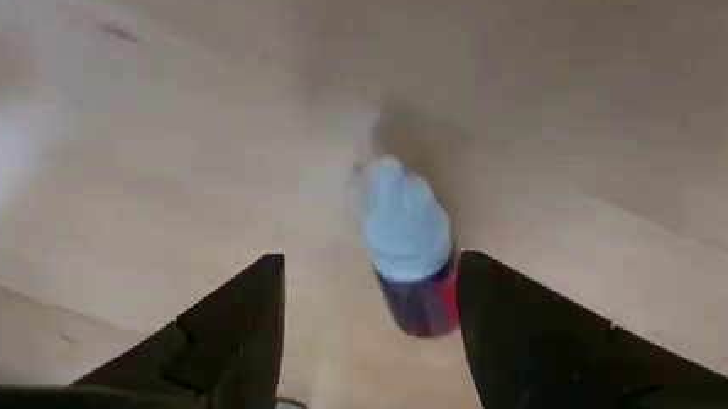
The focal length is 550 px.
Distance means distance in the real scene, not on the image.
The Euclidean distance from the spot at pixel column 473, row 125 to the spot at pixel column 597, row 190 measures 3.1 centimeters.
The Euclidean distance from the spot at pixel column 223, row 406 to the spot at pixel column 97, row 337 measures 17.9 centimeters.
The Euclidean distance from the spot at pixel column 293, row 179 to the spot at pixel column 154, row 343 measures 6.8 centimeters.
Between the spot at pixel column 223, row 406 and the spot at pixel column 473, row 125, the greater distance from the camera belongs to the spot at pixel column 473, row 125.
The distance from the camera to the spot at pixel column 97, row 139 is 12.6 centimeters.
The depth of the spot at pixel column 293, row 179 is 12.9 centimeters.
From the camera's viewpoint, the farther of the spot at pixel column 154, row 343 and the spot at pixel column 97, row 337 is the spot at pixel column 97, row 337.
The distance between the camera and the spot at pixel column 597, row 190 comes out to 12.0 centimeters.
